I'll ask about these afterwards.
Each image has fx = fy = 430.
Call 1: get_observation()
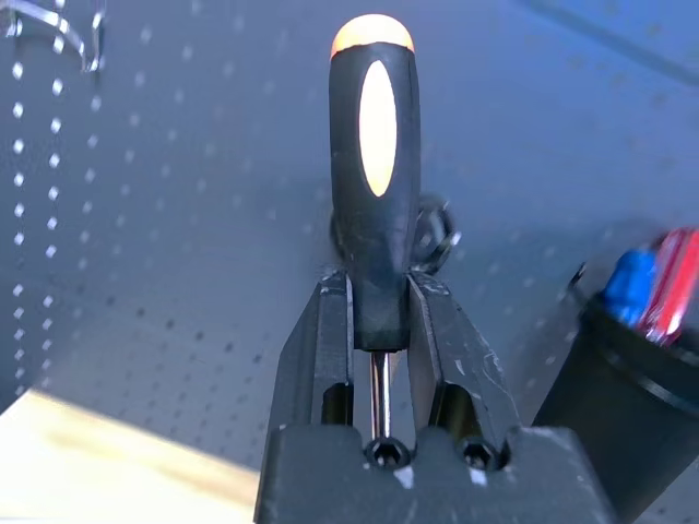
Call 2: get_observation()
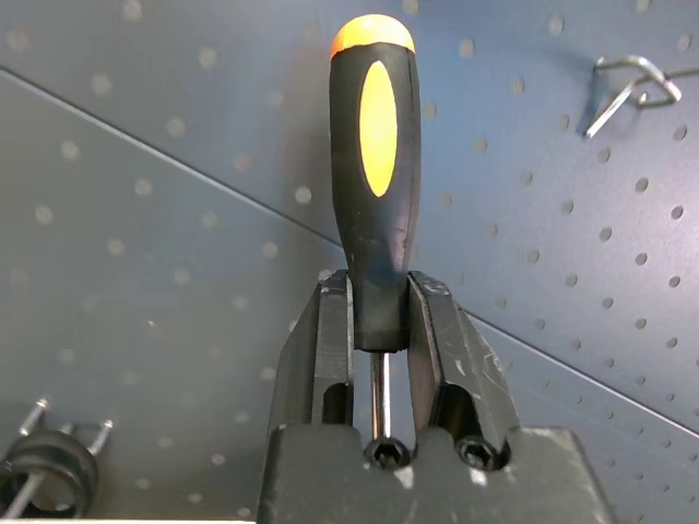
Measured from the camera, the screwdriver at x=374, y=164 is 109 millimeters away.
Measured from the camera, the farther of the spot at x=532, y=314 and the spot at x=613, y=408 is the spot at x=613, y=408.
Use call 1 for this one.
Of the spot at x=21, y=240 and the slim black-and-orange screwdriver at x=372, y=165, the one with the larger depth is the spot at x=21, y=240.
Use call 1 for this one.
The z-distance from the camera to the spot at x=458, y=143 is 248 millimeters.
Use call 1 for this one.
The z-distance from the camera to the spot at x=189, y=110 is 257 millimeters.
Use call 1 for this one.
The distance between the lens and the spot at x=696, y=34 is 213 millimeters.
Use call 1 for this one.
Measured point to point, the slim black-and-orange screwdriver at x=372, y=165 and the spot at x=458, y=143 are 154 millimeters apart.
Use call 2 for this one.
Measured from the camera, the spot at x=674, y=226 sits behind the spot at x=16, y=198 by 44 millimeters.
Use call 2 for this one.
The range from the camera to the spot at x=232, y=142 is 151 millimeters.
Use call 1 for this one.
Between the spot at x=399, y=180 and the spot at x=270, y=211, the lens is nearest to the spot at x=399, y=180.
